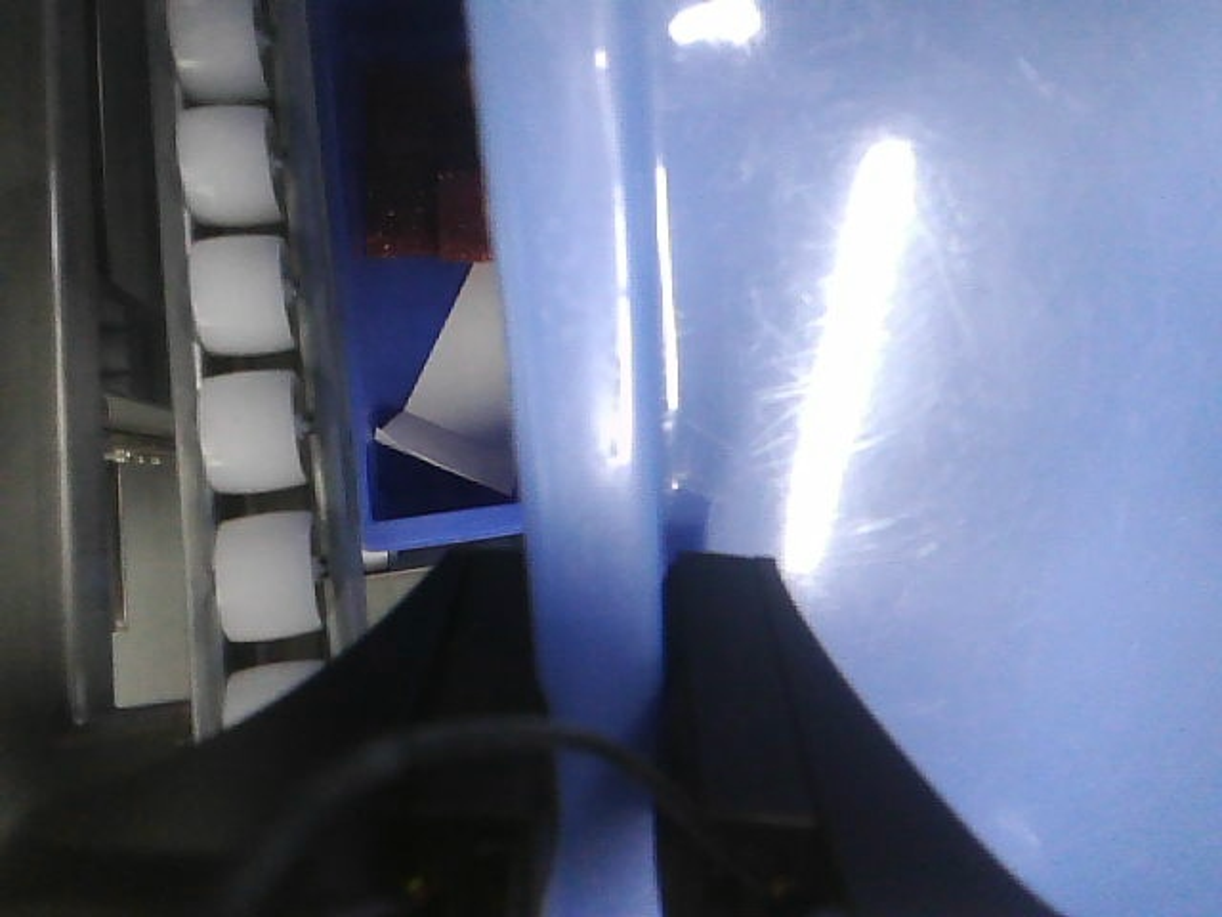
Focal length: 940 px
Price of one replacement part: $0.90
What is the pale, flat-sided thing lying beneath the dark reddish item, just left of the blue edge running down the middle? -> It is a folded white piece that looks like paper or card.
More than 6 centimetres wide: is that true of the white rollers seen at x=241, y=423? -> No
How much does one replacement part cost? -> One replacement part costs $0.90.
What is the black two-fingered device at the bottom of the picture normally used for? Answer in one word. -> Gripping
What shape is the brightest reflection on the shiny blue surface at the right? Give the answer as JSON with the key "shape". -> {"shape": "elongated streak"}
